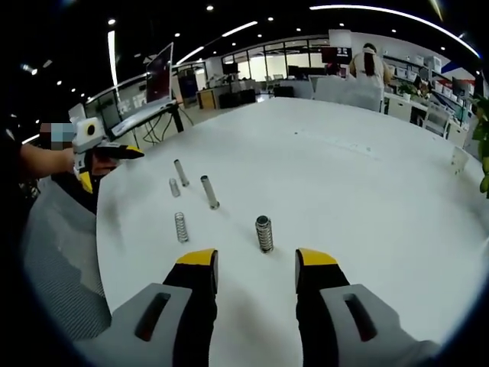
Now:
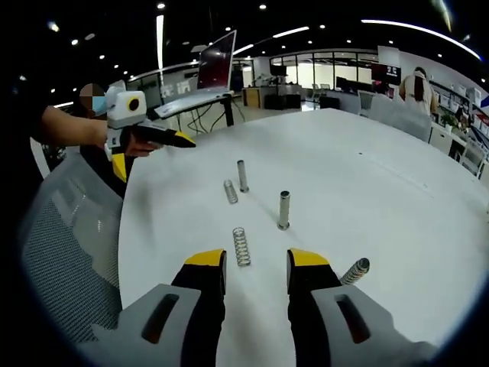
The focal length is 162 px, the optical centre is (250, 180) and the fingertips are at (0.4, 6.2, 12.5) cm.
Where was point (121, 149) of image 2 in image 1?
[86, 169]
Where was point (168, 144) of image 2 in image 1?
[123, 158]
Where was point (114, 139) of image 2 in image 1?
[80, 162]
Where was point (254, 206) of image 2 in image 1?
[194, 196]
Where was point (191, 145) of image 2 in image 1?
[140, 155]
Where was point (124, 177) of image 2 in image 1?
[90, 189]
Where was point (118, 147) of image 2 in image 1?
[83, 168]
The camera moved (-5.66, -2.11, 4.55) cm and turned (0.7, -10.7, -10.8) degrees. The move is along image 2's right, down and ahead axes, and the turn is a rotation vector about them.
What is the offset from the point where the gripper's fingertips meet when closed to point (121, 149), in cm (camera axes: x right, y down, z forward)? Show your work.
Same point in image 1: (86, 169)
Lens distortion: too large to triangulate
Depth by eye ≈ 17.8 cm
Right of the camera ≈ -19.0 cm
Down from the camera ≈ -4.6 cm
From the fingertips = (right, down, depth) - fingertips = (-19.0, -4.6, 17.8) - (0.4, 6.2, 12.5) = (-19.4, -10.8, 5.3) cm
Would closing now pinch that exact spot? no
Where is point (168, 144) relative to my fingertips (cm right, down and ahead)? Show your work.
Same point in image 1: (123, 158)
Lens distortion: too large to triangulate
Depth by eye ≈ 27.7 cm
Right of the camera ≈ -15.8 cm
Down from the camera ≈ -6.9 cm
From the fingertips = (right, down, depth) - fingertips = (-15.8, -6.9, 27.7) - (0.4, 6.2, 12.5) = (-16.2, -13.1, 15.2) cm
Would closing now pinch that exact spot? no
